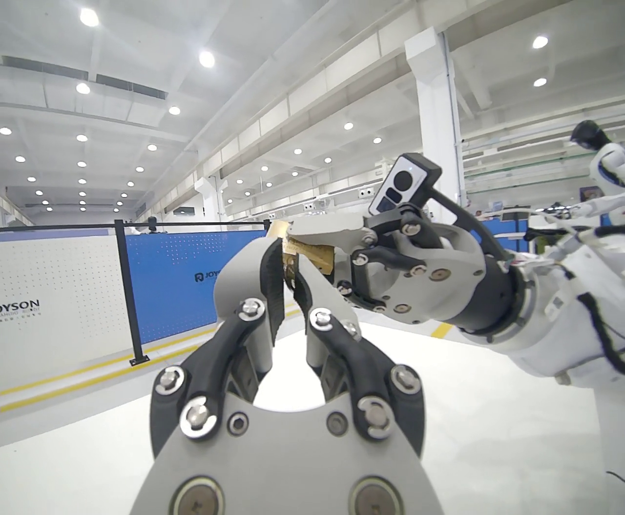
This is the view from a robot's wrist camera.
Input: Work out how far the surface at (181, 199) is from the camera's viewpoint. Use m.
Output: 7.48
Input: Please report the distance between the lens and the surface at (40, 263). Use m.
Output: 1.48
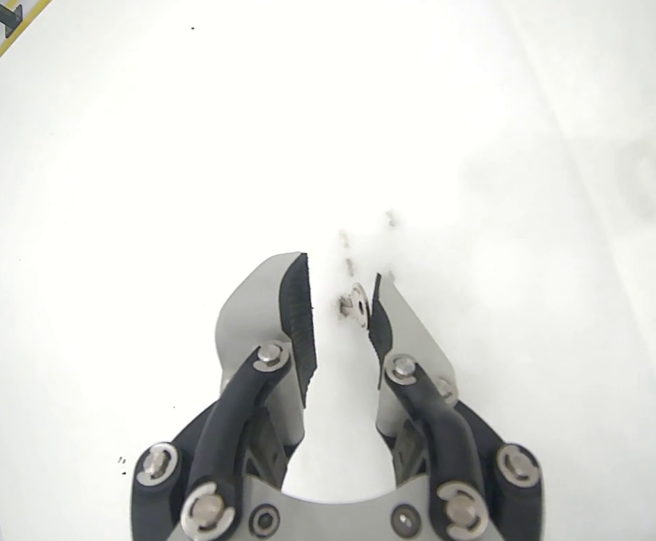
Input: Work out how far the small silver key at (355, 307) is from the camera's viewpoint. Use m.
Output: 0.15
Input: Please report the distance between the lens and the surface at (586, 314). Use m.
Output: 0.12
